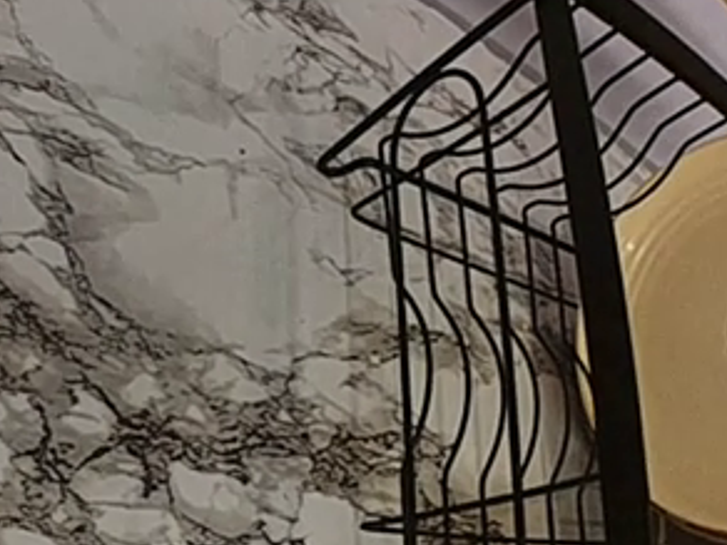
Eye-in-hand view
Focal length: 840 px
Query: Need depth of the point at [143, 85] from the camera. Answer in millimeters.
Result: Looks like 345 millimeters.
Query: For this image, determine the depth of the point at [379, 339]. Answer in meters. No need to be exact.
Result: Approximately 0.38 meters.
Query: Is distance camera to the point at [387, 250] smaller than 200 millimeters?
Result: No
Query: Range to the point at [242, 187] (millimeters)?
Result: That's 363 millimeters.
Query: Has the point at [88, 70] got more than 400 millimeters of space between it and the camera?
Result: No
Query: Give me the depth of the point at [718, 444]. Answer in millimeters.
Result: The camera is 369 millimeters from the point at [718, 444].
